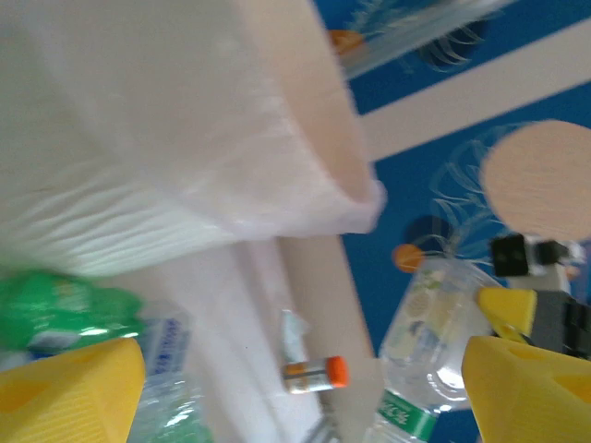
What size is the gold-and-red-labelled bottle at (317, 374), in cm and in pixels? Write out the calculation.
Actual size: about 11.6 cm
Edges: (284, 380), (347, 370)
Size in the image = sqrt((347 - 284)^2 + (380 - 370)^2) = 64 px
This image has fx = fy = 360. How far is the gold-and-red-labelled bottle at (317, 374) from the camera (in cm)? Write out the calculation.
Distance = focal length * actual size / size in the image = 360 * 11.6 / 64 = 65.2 cm
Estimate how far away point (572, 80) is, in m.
0.677
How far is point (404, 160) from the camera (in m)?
0.790
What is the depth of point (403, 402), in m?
0.271
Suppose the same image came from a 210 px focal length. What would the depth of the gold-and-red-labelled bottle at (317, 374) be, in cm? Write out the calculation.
Distance = focal length * actual size / size in the image = 210 * 11.6 / 64 = 38.1 cm
